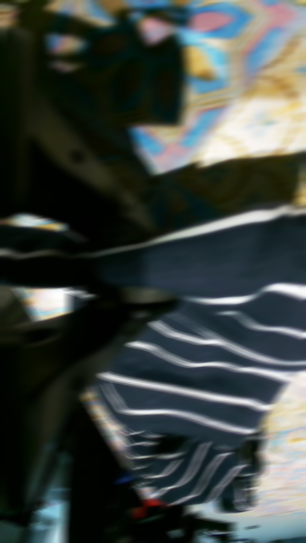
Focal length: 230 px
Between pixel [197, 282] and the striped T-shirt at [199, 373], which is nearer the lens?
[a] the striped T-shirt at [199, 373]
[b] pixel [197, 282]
[b] pixel [197, 282]
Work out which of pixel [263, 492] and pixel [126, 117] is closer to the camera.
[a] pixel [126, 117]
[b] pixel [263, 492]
[a] pixel [126, 117]
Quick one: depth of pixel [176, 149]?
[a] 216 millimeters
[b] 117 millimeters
[b] 117 millimeters
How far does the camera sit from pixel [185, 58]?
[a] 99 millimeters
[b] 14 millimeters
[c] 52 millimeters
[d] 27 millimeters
[a] 99 millimeters
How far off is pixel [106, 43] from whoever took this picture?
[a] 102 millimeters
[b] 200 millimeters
[a] 102 millimeters
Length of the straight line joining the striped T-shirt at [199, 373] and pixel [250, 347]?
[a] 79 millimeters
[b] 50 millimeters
[b] 50 millimeters
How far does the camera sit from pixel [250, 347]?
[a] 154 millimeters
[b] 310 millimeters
[a] 154 millimeters
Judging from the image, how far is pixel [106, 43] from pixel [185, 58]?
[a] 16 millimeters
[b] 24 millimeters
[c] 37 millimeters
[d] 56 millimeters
[c] 37 millimeters
